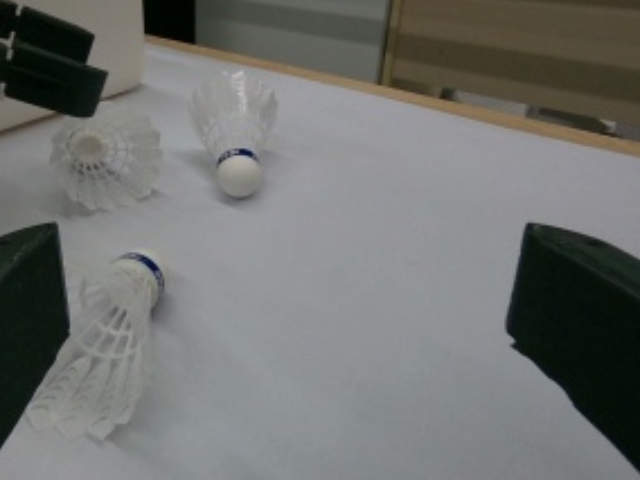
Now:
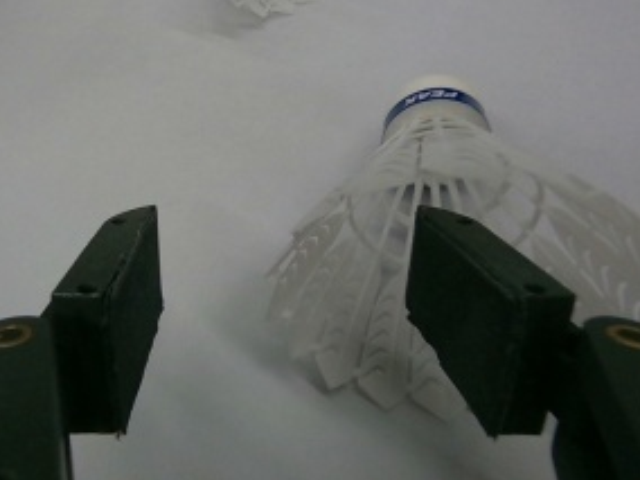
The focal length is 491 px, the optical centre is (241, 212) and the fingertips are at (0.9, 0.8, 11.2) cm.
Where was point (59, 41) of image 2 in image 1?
out of view
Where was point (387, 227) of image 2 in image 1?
[88, 328]
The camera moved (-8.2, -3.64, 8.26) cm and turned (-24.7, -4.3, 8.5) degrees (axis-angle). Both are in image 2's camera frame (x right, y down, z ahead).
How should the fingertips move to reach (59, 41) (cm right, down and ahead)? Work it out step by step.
In image 1: out of view, so can't triangulate
Depth ≈ 19.8 cm
Right of the camera = (x - centre x) * depth / focal length = (59 - 241) * 19.8 / 491 = -7.3 cm
Down from the camera = (y - centre y) * depth / focal length = (41 - 212) * 19.8 / 491 = -6.9 cm
Offset = (right, down, depth) - fingertips = (-7.3, -6.9, 19.8) - (0.9, 0.8, 11.2) = (-8.2, -7.7, 8.6) cm
Between the fingers? no
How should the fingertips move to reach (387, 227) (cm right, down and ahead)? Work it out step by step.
In image 1: (88, 328)
Lens distortion: small
With the camera's turn undone = (88, 328) rotated by (24.7, 4.3, -8.5) degrees = (132, 132)
Shift in x = 132 - 387 = -255 px
Pixels from centre = 132 - 241 = -109 px
Depth = (focal length * move right - pixels from centre * move ahead) / shift = (491 * (-8.2) - (-109) * 8.26) / (-255) = (-4026.2 - (-900.34)) / (-255) = -3125.86 / (-255) = 12.3 cm
Right of the camera = (x - centre x) * depth / focal length = (387 - 241) * 12.3 / 491 = 3.7 cm
Down from the camera = (y - centre y) * depth / focal length = (227 - 212) * 12.3 / 491 = 0.4 cm
Offset = (right, down, depth) - fingertips = (3.7, 0.4, 12.3) - (0.9, 0.8, 11.2) = (2.8, -0.4, 1.1) cm
Between the fingers? maybe
